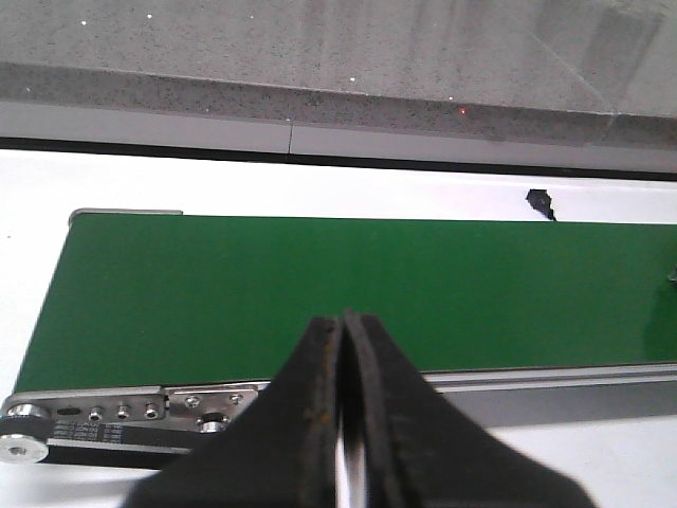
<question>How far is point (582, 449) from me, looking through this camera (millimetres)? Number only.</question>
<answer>377</answer>
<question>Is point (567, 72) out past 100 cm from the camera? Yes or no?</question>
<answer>no</answer>
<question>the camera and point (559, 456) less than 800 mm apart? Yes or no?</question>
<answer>yes</answer>
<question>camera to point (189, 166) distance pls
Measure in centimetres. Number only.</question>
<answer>57.0</answer>
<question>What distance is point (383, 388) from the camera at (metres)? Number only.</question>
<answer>0.081</answer>
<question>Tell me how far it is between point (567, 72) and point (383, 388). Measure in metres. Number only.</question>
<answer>0.722</answer>
